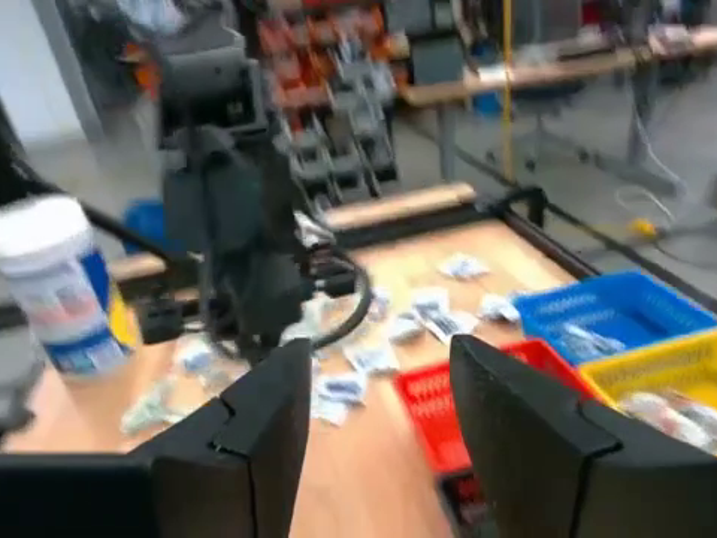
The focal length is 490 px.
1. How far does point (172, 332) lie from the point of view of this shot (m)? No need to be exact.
0.36m, roughly.
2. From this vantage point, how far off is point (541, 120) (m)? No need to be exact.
3.77m, roughly.
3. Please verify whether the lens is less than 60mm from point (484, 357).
No
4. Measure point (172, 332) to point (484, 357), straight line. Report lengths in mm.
Around 313mm, point to point.
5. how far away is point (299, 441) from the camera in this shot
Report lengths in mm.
The camera is 87mm from point (299, 441).
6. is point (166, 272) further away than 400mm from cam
Yes
